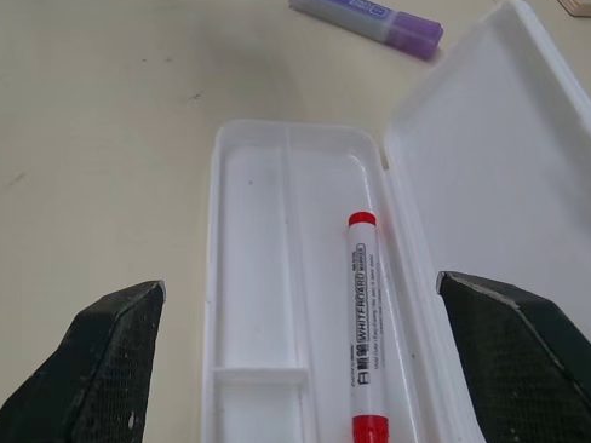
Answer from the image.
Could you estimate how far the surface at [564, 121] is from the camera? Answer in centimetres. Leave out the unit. 17
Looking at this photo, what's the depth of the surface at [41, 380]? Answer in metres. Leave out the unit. 0.06
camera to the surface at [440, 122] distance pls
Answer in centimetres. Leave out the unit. 23
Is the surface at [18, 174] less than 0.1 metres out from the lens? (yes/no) No.
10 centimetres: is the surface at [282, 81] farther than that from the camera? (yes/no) Yes.
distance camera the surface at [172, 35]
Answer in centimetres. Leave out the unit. 31
